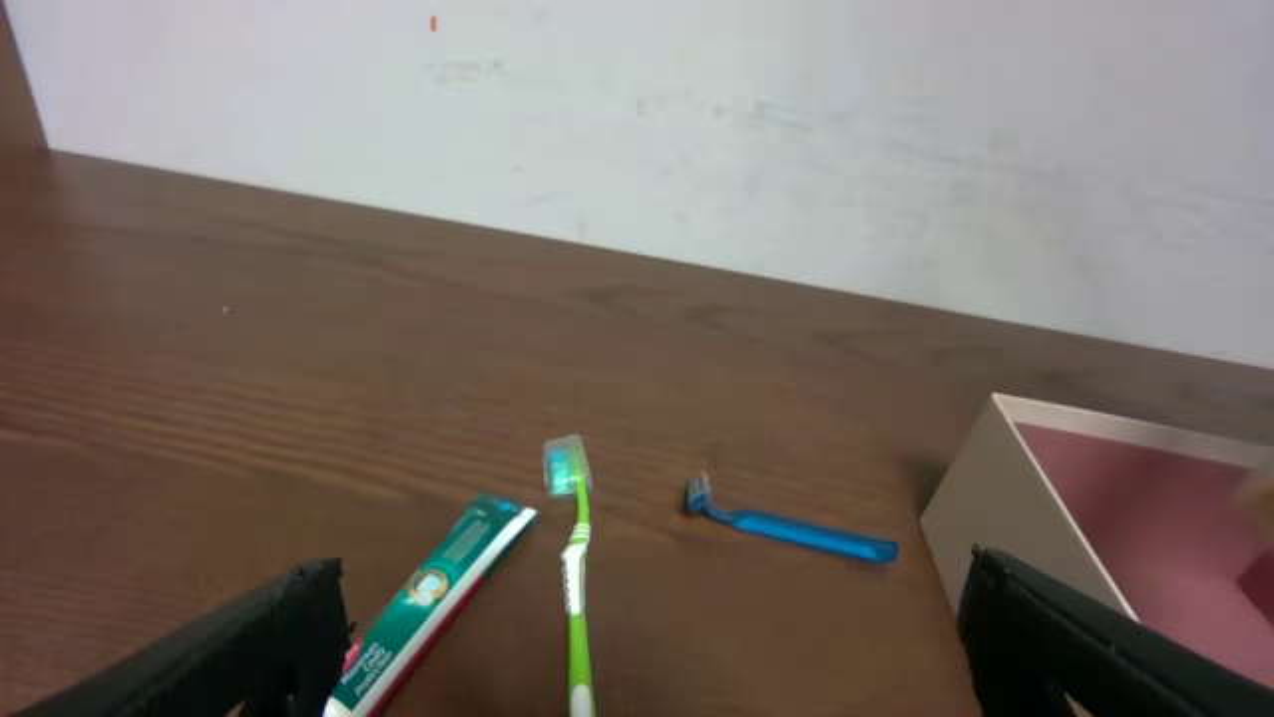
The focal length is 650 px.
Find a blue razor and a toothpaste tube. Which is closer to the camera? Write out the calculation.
Blue razor: pixel (847, 544), depth ≈ 33.0 cm
Toothpaste tube: pixel (426, 604), depth ≈ 25.0 cm
Comparison: 25.0 < 33.0
Answer: toothpaste tube
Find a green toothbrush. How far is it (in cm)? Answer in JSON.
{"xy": [568, 478], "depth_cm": 33.0}
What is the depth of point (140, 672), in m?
0.062
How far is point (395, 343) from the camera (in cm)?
42.5
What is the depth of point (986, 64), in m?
0.514
